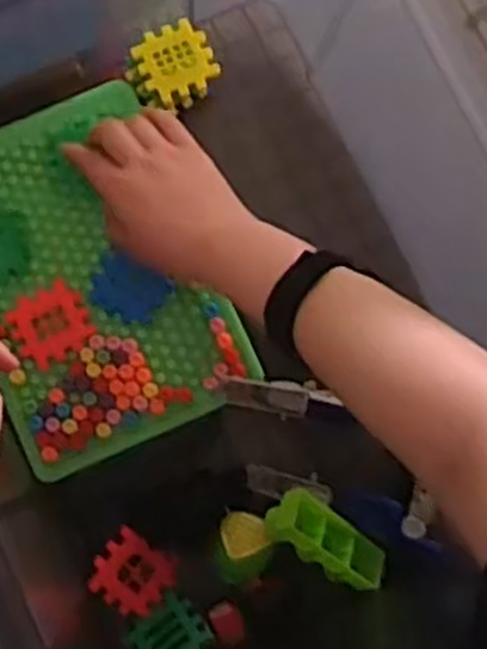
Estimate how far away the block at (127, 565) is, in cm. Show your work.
Opposite edges: (97, 554), (158, 604)
Actual size ~ 5.3 cm
Size in pixels = sqrt((158 - 97)**2 + (604 - 554)**2) = 79 px
Focal length ~ 930 px
Distance from the camera = focal length * actual size / size in pixels = 930 * 5.3 / 79 = 62.4 cm
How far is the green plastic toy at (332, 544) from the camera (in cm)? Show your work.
Opposite edges: (268, 510), (380, 585)
Actual size ~ 8.9 cm
Size in pixels = sqrt((380 - 268)**2 + (585 - 510)**2) = 135 px
Distance from the camera = focal length * actual size / size in pixels = 930 * 8.9 / 135 = 61.3 cm
